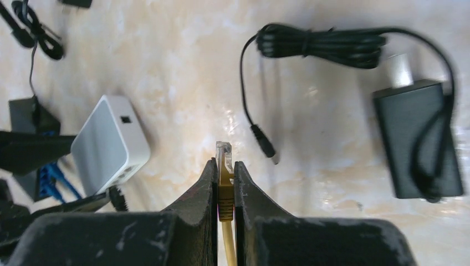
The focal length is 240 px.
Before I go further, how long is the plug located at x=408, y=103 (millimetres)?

67 millimetres.

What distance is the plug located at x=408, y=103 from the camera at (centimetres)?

9.9 centimetres.

